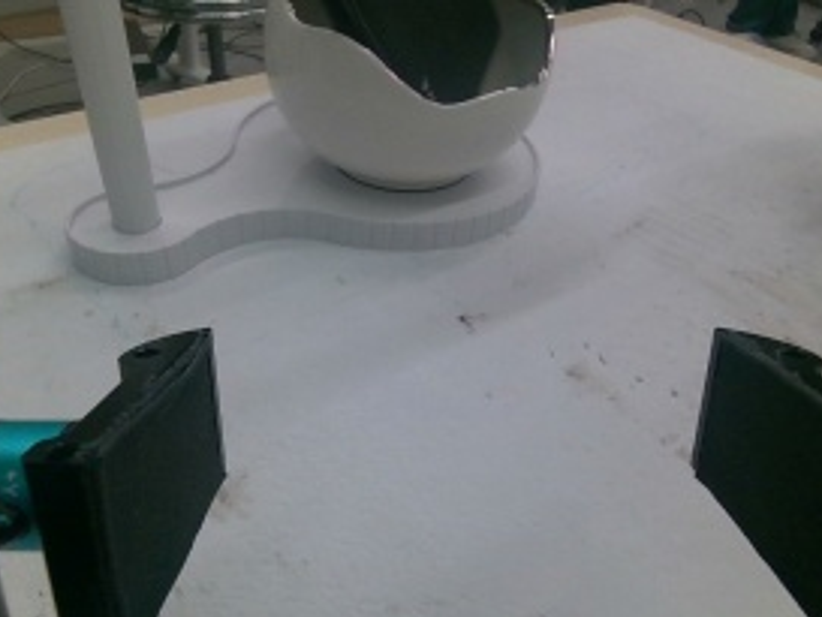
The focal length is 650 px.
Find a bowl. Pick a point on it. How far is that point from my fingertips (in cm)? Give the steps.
Where the fingertips would meet: pixel (460, 398), depth ≈ 11.2 cm
Bowl: pixel (407, 79), depth ≈ 28.0 cm
Forward = object depth - fingertip depth = 28.0 - 11.2 = 16.8 cm
Right of the fingertips ≈ -0.7 cm
Down from the fingertips ≈ -12.7 cm
Distance = √(forward² + right² + down²) = √(16.8² + (-0.7)² + (-12.7)²) = 21.1 cm
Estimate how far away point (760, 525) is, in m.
0.09
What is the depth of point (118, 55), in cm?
23.6
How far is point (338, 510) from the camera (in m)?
0.20
